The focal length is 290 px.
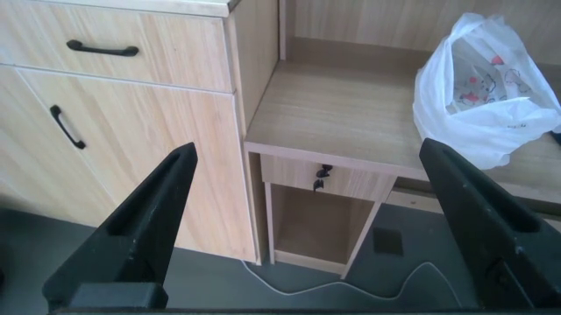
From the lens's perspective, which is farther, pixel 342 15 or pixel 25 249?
pixel 25 249

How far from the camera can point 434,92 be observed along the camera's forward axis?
48.8cm

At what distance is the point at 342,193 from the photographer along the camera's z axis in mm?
593

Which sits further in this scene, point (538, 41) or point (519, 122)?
point (538, 41)

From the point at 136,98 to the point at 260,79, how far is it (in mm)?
227

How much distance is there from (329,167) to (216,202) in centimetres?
29.7

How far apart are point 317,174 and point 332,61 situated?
30.8 cm

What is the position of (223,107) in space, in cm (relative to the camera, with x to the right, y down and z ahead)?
(-9.1, -9.0, 46.9)

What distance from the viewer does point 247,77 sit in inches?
19.12

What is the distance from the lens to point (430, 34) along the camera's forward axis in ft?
2.30

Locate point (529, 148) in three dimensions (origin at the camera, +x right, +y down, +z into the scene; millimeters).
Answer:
(466, -27, 538)

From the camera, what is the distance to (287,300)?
0.91m

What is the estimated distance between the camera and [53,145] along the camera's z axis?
64.3 centimetres

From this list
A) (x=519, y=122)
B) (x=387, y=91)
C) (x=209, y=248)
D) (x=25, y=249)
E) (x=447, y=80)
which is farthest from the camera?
(x=25, y=249)

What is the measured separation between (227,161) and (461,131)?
404 mm

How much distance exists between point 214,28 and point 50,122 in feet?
1.44

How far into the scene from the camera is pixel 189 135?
0.53 m

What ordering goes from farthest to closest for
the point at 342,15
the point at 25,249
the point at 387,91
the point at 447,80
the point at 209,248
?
the point at 25,249 > the point at 209,248 > the point at 342,15 > the point at 387,91 > the point at 447,80

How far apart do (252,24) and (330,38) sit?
35.4 centimetres

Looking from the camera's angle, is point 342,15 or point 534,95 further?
point 342,15

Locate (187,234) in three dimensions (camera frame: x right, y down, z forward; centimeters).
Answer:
(-27.2, 21.2, 84.2)

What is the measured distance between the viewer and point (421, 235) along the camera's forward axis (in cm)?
103.7

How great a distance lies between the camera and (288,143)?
52.1 centimetres
